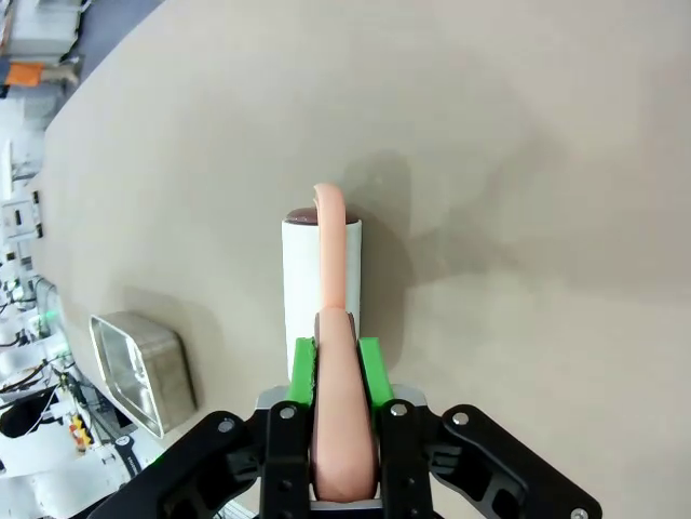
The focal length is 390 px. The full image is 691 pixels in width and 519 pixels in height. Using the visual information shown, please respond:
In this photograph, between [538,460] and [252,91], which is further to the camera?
[252,91]

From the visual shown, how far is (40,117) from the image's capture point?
11.238 ft

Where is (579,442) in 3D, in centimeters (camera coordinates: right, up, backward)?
(13.1, -10.0, -17.9)

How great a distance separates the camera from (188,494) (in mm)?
82

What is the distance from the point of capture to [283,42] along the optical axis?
24.2 centimetres

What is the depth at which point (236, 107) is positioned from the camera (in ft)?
0.92

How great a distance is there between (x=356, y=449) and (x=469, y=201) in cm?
14.1

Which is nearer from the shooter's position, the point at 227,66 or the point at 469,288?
the point at 469,288

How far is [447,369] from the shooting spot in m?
0.22

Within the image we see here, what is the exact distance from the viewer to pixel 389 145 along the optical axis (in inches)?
8.44

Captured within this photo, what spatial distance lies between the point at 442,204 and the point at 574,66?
0.10m

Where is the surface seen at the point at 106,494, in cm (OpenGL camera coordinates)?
(-54.6, -51.6, -66.0)

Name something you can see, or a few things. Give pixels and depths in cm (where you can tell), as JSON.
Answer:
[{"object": "roller", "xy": [321, 283]}, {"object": "pan", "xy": [141, 369]}, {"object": "table", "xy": [518, 162], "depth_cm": 17.5}]

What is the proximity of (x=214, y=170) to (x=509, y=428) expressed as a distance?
29.1 cm

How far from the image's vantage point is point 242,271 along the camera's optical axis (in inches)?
12.29

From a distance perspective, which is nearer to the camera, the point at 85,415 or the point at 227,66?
the point at 227,66

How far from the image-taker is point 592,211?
15.9cm

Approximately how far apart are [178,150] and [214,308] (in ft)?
0.50
